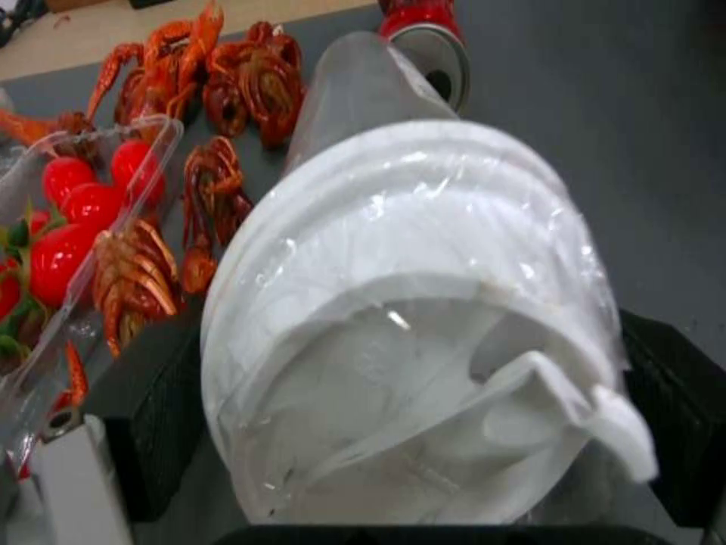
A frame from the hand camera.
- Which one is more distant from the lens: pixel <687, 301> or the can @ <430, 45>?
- The can @ <430, 45>.
